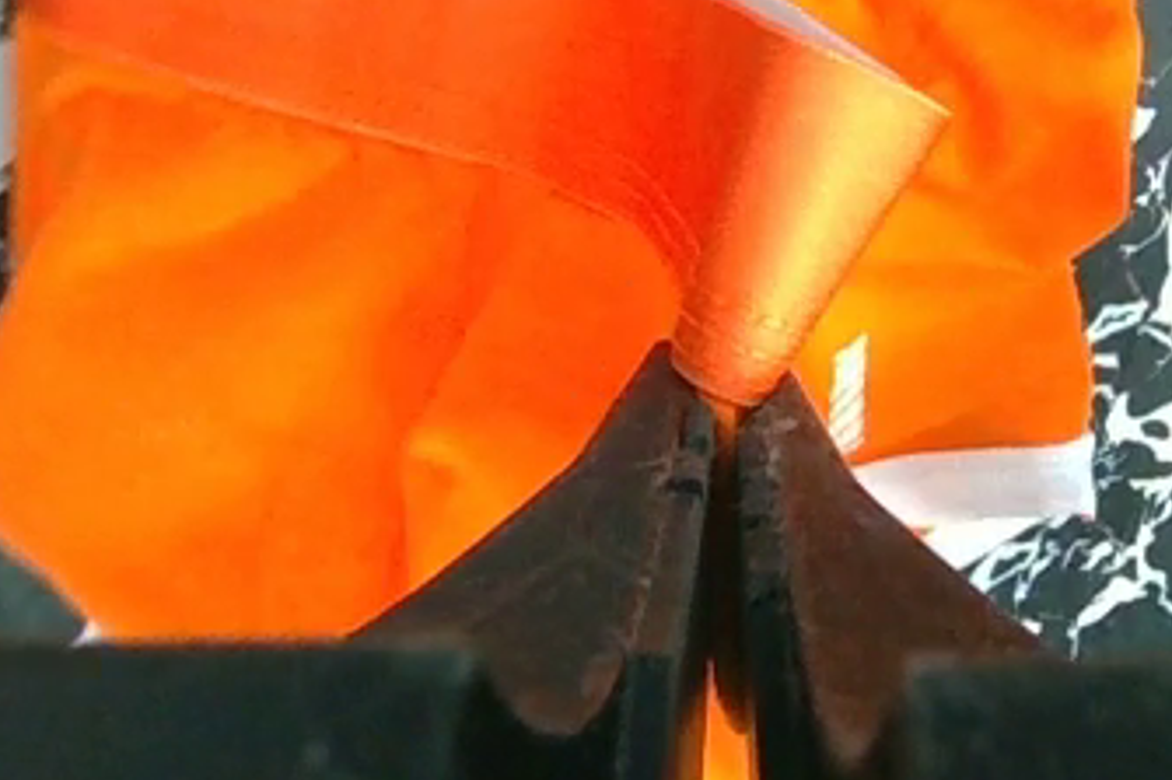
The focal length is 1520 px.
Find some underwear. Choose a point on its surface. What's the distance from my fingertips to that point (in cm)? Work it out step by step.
Where the fingertips would meet: pixel (721, 370), depth ≈ 14.9 cm
Underwear: pixel (572, 33), depth ≈ 17.8 cm
Ahead = object depth - fingertip depth = 17.8 - 14.9 = 2.9 cm
Right of the fingertips ≈ -1.8 cm
Down from the fingertips ≈ -3.6 cm
Straight-line distance = sqrt(ahead^2 + right^2 + down^2) = sqrt(2.9^2 + (-1.8)^2 + (-3.6)^2) = 5.0 cm
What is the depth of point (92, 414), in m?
0.206
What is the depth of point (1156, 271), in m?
0.320
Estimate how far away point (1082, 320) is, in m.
0.296
